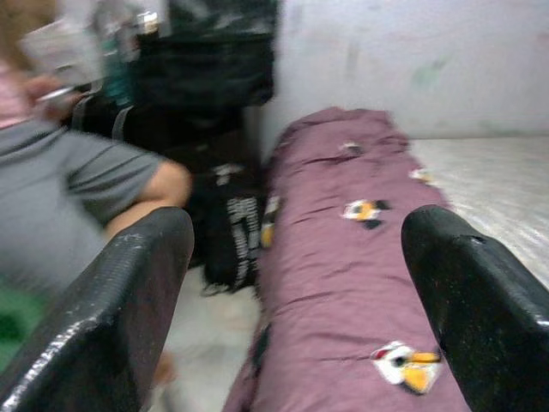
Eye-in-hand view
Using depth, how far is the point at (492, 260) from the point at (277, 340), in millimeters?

569mm

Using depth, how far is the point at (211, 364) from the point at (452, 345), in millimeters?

1007mm

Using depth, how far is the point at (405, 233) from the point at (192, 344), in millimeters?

1054mm

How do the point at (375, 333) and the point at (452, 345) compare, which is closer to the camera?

the point at (452, 345)

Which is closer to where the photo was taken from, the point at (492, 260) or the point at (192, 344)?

the point at (492, 260)

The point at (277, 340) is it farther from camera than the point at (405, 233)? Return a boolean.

true

